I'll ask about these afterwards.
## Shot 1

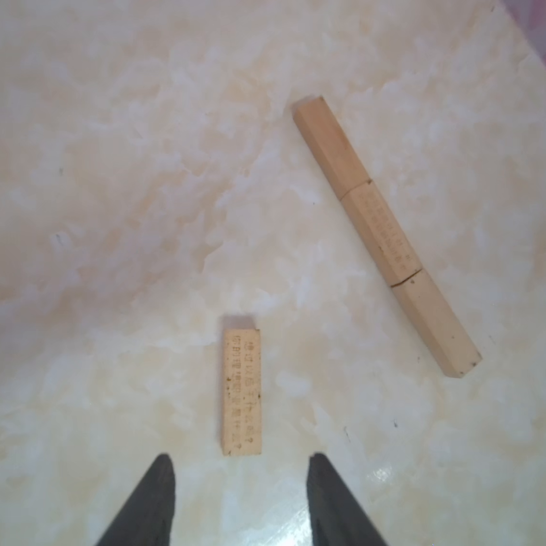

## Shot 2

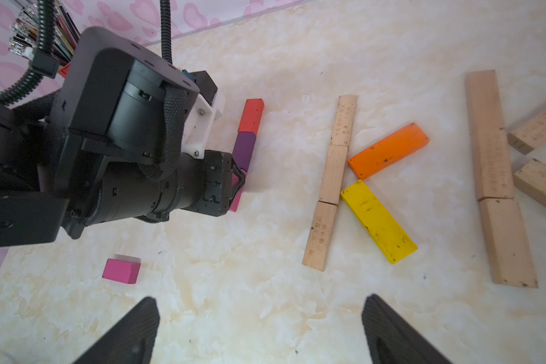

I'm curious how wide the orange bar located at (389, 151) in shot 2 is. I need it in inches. 1.2
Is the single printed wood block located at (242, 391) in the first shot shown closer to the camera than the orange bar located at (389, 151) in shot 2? yes
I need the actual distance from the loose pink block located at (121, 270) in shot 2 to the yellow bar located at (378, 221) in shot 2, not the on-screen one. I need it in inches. 14.9
